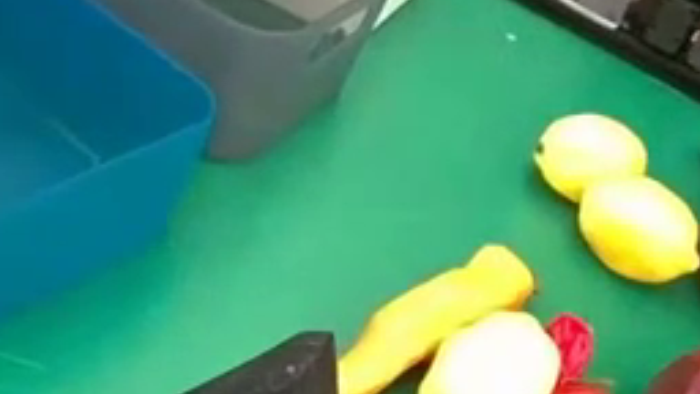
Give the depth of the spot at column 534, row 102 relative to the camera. ~56.8 centimetres
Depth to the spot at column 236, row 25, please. ~38.1 centimetres
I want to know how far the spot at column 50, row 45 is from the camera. ~41.4 centimetres
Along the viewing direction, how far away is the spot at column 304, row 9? ~52.1 centimetres
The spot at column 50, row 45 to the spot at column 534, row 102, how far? ~29.0 centimetres
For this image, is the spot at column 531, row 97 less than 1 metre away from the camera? yes
